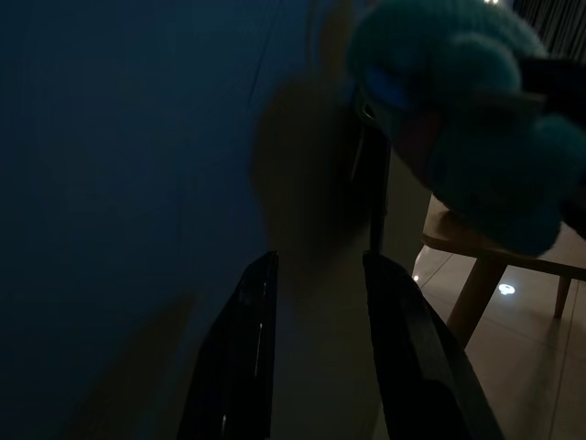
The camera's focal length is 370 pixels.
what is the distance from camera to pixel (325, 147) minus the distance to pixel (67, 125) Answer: Approx. 0.110 meters
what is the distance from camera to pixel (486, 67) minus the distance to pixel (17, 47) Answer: Approx. 0.023 meters
